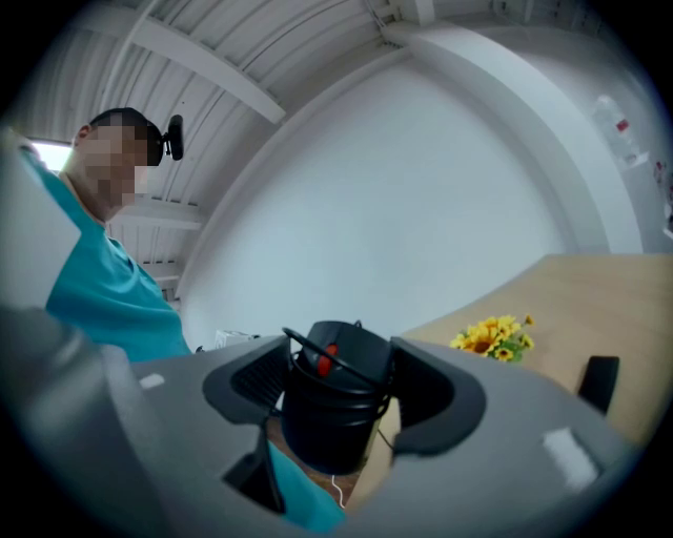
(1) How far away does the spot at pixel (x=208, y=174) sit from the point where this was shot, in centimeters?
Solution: I'd estimate 146.2 centimeters.
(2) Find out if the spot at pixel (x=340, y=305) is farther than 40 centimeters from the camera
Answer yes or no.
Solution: yes
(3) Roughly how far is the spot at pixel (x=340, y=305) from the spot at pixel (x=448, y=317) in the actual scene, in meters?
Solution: My estimate is 0.662 meters.
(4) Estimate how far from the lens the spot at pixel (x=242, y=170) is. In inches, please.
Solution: Its depth is about 51.5 inches.
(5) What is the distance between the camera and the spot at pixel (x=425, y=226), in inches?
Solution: 31.2 inches or so.
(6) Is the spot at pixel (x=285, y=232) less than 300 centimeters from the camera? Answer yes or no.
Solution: yes
